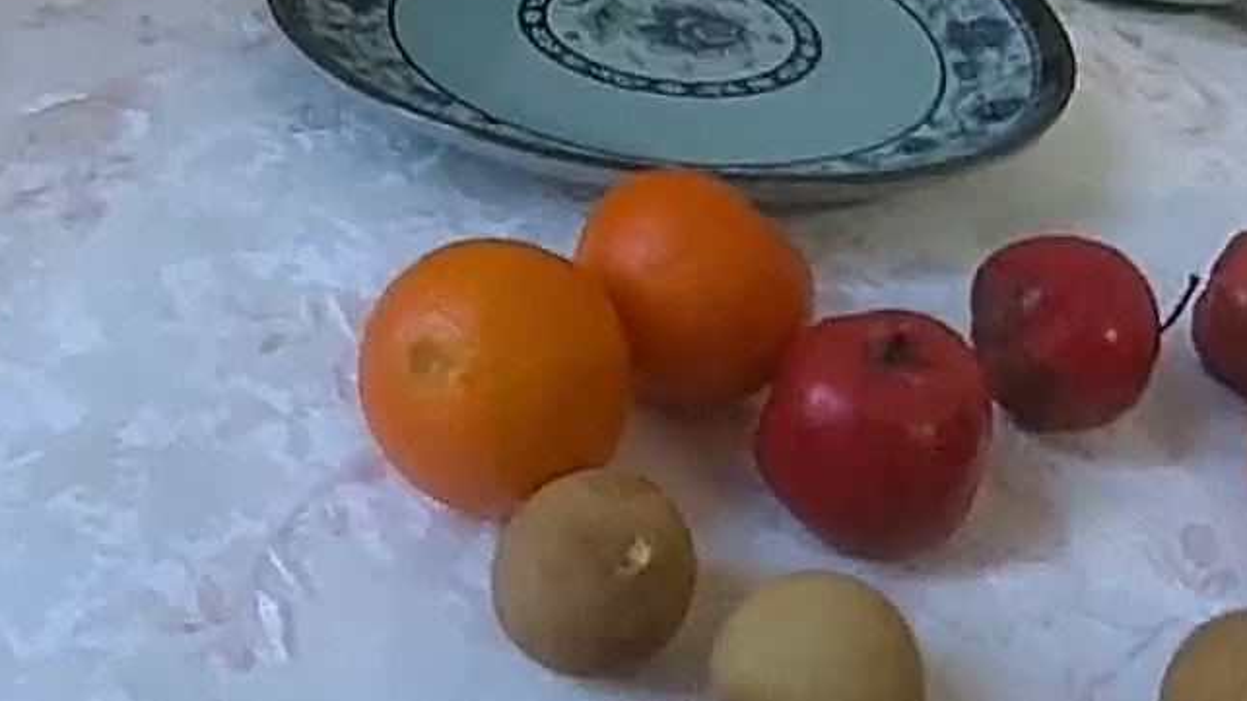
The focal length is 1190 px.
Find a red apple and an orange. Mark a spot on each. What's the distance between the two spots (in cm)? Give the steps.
Red apple: at (876, 410), depth ≈ 14.4 cm
Orange: at (498, 375), depth ≈ 13.9 cm
Gap across the image ≈ 4.6 cm
Depth gap = 14.4 - 13.9 = 0.5 cm
Total distance = sqrt(gap across the image^2 + depth gap^2) = sqrt(4.6^2 + 0.5^2) = 4.6 cm
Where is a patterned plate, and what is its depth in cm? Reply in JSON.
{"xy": [564, 6], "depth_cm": 25.5}
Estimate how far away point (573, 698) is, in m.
0.141
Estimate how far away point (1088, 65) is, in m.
0.275
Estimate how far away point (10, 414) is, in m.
0.163
